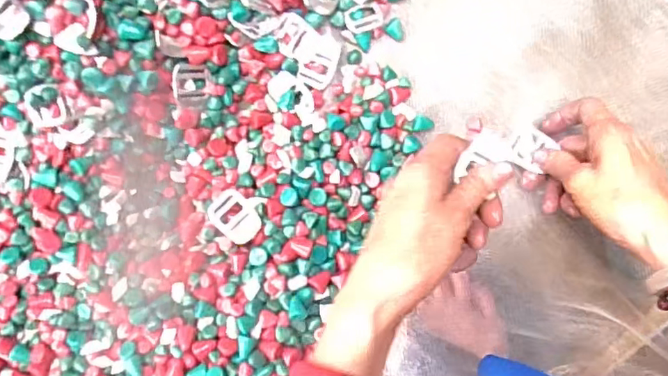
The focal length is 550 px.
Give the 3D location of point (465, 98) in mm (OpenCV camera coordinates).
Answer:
(109, -75, 456)

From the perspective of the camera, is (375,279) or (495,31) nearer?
(375,279)

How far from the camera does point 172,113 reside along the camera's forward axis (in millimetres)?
426

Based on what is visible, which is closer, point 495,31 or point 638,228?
point 638,228

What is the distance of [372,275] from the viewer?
0.290 metres

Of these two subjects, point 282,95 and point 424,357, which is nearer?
point 424,357

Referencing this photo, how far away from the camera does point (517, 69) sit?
17.79 inches

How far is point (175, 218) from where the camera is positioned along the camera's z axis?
43.2 centimetres

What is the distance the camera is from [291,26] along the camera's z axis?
42.1 cm

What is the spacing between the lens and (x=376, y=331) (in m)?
0.279

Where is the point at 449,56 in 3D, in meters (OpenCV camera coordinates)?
(0.096, -0.109, 0.454)

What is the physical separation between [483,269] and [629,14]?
227 millimetres

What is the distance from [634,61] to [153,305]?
1.364 ft

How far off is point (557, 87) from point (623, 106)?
0.052 m

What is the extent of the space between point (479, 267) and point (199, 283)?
220 mm

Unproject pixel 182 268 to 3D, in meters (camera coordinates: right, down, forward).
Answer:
(-0.118, 0.062, 0.424)

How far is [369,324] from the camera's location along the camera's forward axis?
0.910ft

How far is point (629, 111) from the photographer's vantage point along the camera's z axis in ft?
1.417

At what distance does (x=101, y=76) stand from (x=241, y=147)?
11.3 centimetres

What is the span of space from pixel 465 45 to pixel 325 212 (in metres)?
0.182

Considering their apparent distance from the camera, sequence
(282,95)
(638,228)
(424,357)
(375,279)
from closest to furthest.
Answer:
(375,279) < (638,228) < (424,357) < (282,95)

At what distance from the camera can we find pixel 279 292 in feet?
1.328

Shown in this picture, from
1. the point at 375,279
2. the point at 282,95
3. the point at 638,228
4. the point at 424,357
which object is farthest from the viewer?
the point at 282,95
